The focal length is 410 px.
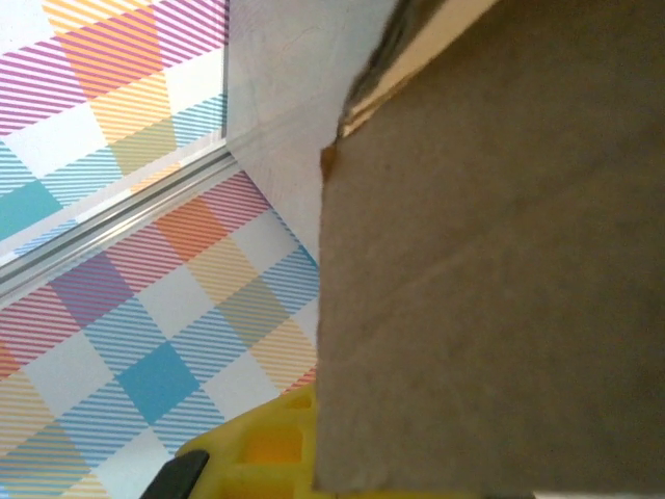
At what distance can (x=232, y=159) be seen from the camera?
0.706 metres

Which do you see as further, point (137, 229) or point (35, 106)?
point (137, 229)

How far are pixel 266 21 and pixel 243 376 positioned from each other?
491mm

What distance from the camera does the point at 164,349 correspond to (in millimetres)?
621

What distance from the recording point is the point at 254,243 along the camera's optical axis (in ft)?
2.300

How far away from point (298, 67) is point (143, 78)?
18.4 centimetres

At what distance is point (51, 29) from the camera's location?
33.3 centimetres

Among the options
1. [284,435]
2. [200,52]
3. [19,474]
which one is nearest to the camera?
[284,435]

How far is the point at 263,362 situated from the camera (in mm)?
651

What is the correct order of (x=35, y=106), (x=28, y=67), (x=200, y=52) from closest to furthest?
(x=28, y=67), (x=35, y=106), (x=200, y=52)

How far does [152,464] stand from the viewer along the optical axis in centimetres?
57.4

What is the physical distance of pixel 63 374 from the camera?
578 mm

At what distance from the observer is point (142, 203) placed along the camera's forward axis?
0.651 m

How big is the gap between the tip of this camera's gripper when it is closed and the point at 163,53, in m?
0.455

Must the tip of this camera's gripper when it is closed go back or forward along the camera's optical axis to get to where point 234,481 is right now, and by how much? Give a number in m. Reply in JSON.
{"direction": "back", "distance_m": 0.034}

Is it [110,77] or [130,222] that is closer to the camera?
[110,77]

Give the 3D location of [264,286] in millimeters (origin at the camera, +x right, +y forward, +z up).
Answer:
(-106, 685, -59)

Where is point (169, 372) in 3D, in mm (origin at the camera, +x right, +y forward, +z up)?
(-238, 613, -184)

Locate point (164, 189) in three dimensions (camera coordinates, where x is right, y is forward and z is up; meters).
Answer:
(-0.266, 0.664, 0.100)

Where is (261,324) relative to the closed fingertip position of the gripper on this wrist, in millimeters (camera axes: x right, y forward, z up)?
(-110, 574, -86)

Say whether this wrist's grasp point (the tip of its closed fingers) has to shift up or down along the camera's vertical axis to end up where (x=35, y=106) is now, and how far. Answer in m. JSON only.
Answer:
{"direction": "up", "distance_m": 0.172}

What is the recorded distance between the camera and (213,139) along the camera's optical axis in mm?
661

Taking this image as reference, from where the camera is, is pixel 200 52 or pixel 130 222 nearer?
pixel 200 52

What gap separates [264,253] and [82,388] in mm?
333

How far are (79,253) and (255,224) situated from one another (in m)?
0.274

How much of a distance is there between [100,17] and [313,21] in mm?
186

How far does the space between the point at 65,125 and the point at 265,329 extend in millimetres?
394
